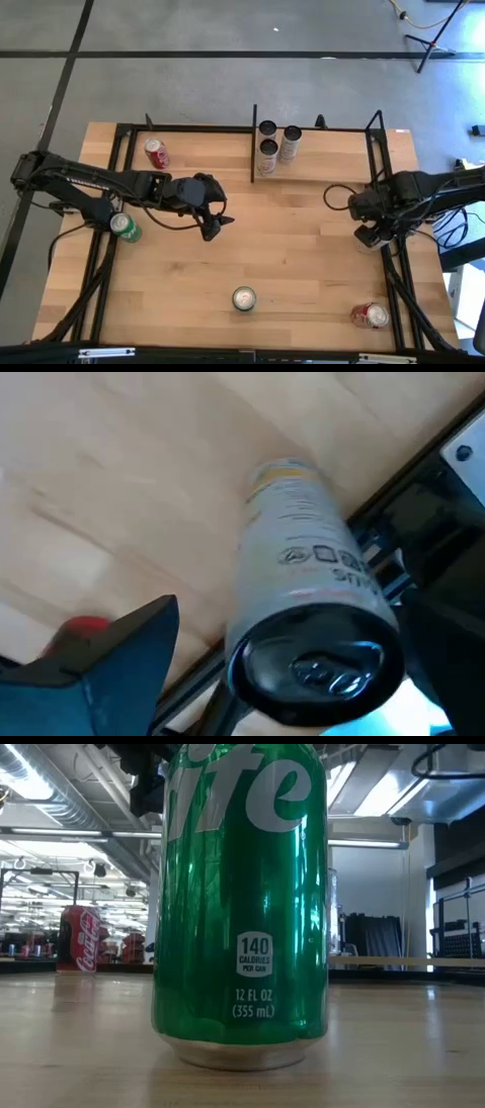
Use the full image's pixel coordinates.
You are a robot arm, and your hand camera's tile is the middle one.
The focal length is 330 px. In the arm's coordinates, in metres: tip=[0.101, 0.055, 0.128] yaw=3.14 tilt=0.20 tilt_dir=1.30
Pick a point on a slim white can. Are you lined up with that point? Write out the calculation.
Slim white can: at (311, 615)
Going straight down, the gripper lands at: (300, 611)
Error right in the picture ~ 0.002 m
Error up in the picture ~ 0.010 m
Picture right, in the arm's axes = (cos(yaw), sin(yaw)) = (cos(3.14), sin(3.14)) = (-1.000, 0.002)
Picture up, in the arm's axes = (-sin(yaw), cos(yaw)) = (-0.002, -1.000)
Move = error right * picture right + error up * picture up = 0.002 * (-1.000, 0.002) + 0.010 * (-0.002, -1.000) = (-0.002, -0.010) m
Goal = tip + move = (0.101, 0.055) + (-0.002, -0.010) = (0.099, 0.045) m
Length of the move = sqrt((-0.002)**2 + (-0.010)**2) = 0.010 m
Lined up (within 0.02 m)? 0.010 < 0.02, so yes
